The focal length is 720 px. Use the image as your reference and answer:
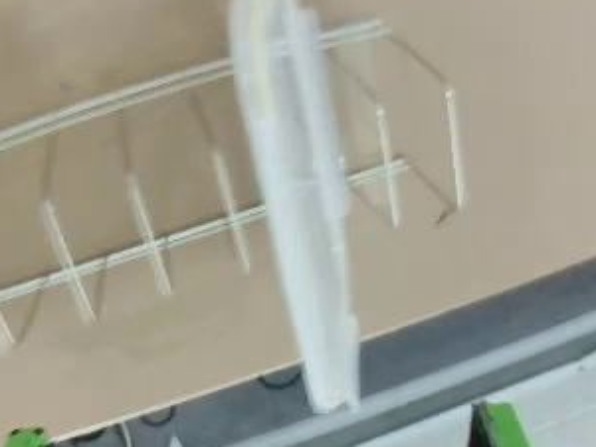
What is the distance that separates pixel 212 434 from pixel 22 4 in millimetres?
1458

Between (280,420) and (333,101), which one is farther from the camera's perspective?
(280,420)

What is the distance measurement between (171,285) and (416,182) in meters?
0.160

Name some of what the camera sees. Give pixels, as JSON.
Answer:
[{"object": "clear lid", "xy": [298, 165]}]

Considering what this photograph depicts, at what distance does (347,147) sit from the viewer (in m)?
0.408

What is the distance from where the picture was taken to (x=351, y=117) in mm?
401

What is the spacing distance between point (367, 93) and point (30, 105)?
0.610ft

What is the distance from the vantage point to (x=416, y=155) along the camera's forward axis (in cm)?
42.1

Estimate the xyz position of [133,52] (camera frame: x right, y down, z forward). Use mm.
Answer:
(-87, -92, 370)

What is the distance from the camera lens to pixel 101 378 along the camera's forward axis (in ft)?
1.471

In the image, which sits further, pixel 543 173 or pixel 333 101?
pixel 543 173

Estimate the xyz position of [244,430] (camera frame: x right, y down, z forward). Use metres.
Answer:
(-0.128, 0.495, 1.675)

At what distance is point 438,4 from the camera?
38.5 cm

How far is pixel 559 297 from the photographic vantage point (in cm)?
168.3

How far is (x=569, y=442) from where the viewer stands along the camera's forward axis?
157.8 centimetres

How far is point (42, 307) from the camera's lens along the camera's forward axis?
420 mm

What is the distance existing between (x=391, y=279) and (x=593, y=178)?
152 mm
